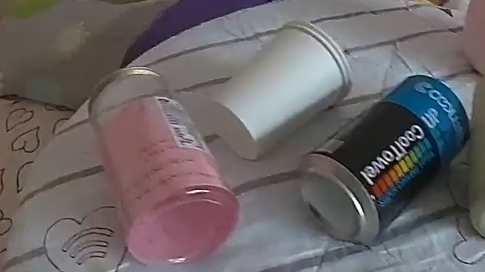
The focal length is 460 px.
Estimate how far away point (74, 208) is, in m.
0.313
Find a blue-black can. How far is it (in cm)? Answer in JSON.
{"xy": [366, 174], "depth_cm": 23.2}
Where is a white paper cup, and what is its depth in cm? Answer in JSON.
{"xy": [300, 73], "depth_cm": 30.3}
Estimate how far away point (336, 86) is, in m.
0.315
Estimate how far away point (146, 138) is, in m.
0.264
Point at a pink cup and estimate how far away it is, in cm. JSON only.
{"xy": [176, 203], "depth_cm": 23.8}
